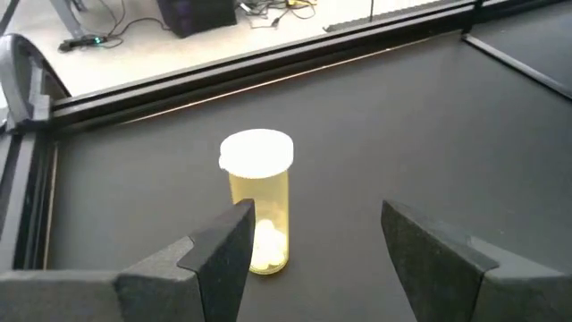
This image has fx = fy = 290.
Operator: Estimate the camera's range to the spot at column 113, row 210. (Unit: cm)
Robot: The spot at column 113, row 210 sits about 16.6 cm away.
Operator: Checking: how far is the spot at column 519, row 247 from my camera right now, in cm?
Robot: Maybe 14.8 cm.
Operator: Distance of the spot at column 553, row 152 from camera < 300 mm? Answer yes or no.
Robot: yes
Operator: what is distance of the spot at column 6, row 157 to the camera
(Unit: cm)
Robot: That's 17.0 cm.
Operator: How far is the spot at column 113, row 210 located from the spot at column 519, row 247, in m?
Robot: Approximately 0.223 m.
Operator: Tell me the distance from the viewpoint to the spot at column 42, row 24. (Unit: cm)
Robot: The camera is 224.9 cm from the spot at column 42, row 24.
